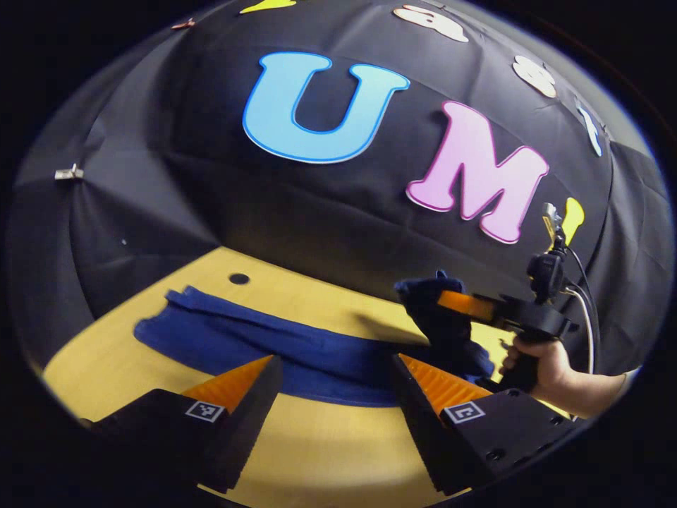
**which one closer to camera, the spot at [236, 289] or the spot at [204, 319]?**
The spot at [236, 289] and the spot at [204, 319] differ in depth, and the closer of them is the spot at [204, 319].

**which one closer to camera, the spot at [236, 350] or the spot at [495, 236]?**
The spot at [236, 350] and the spot at [495, 236] differ in depth, and the closer of them is the spot at [236, 350].

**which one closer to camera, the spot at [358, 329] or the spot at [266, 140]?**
The spot at [358, 329] and the spot at [266, 140] differ in depth, and the closer of them is the spot at [266, 140].

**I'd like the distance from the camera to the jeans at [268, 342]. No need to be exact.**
The picture puts the jeans at [268, 342] at a depth of 35 cm.

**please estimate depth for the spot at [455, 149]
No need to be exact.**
The camera's distance to the spot at [455, 149] comes out to 38 cm.

